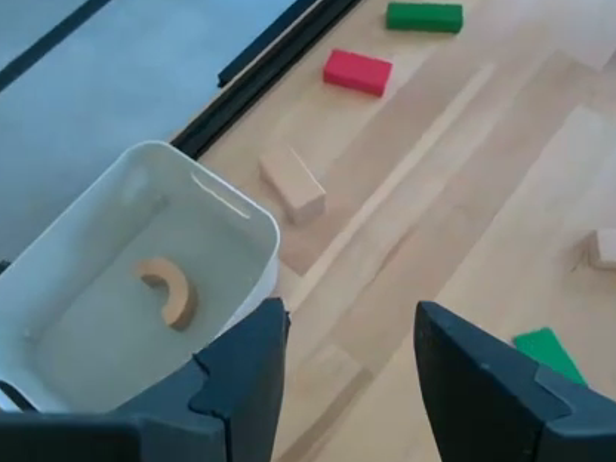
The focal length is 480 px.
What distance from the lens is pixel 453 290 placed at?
38.4 centimetres

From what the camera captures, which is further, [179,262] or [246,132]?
[246,132]

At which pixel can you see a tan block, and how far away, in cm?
(293, 185), 39.6 cm

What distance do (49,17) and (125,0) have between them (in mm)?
268

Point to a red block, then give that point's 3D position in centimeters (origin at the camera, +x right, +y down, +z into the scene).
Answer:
(357, 70), at (4.7, -15.3, 46.1)

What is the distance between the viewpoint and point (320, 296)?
386mm

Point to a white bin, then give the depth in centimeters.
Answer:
(126, 288), 39.2 centimeters

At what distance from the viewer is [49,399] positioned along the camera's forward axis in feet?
1.122

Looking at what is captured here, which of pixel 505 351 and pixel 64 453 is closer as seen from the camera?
pixel 64 453

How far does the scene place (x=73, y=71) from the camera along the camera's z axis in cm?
157.5

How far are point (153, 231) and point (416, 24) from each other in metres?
0.331

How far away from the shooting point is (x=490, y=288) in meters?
0.383

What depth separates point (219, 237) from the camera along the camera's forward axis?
0.404 m

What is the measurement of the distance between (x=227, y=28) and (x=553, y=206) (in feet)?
4.819

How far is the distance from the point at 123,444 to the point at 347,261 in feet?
1.201

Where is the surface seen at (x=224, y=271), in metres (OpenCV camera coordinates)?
(-0.069, 0.034, 0.394)

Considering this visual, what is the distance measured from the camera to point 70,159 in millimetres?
1427

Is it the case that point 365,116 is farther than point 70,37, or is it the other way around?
point 70,37

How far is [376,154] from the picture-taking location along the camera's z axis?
439mm

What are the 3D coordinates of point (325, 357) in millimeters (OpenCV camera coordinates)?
(13, 97, 366)
